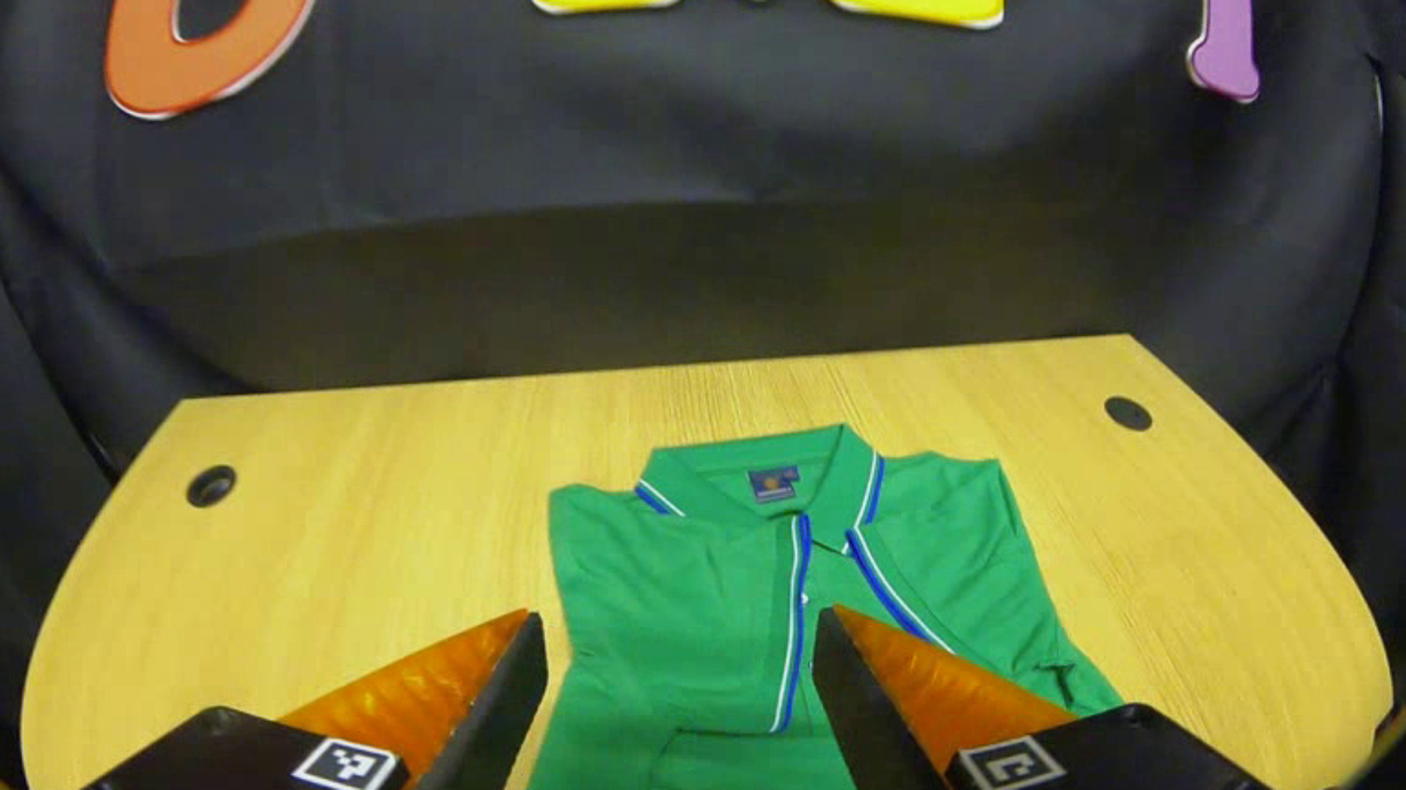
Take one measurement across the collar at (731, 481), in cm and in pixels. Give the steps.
Actual size ≈ 15.7 cm
Edges: (640, 481), (880, 481)
Size in the image = 880 − 640 = 240 px
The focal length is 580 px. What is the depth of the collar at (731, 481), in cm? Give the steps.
Depth = focal length × actual size / size in the image = 580 × 15.7 / 240 = 37.9 cm
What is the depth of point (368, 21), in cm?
28.4
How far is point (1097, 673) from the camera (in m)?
0.23
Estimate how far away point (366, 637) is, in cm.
27.2
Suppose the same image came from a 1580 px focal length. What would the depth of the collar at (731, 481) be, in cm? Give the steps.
Depth = focal length × actual size / size in the image = 1580 × 15.7 / 240 = 103.4 cm
